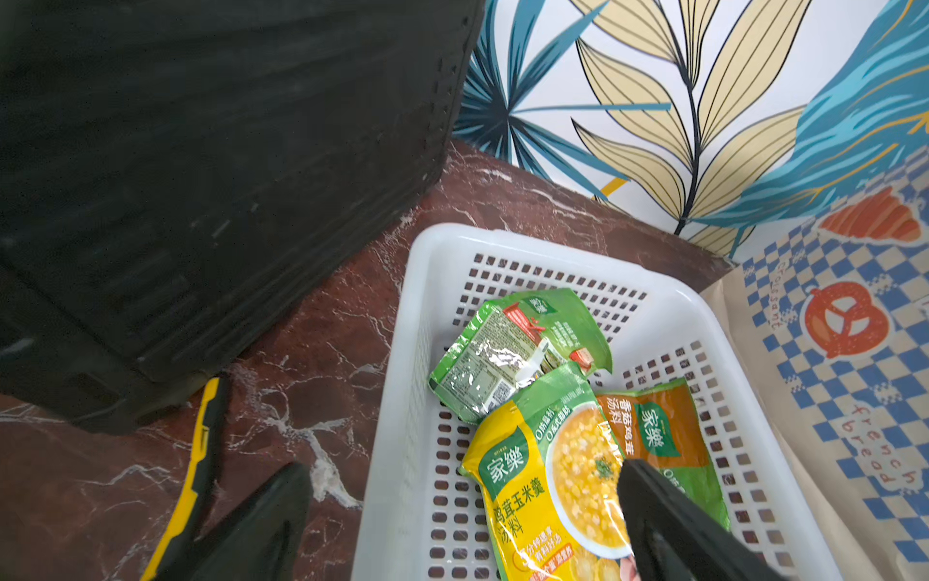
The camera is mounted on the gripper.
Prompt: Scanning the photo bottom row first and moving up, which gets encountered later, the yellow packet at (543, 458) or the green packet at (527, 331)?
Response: the green packet

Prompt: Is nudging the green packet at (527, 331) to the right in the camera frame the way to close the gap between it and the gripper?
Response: no

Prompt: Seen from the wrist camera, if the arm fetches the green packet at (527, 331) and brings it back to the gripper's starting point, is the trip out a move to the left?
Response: no

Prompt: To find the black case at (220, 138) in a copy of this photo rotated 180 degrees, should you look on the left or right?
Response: right

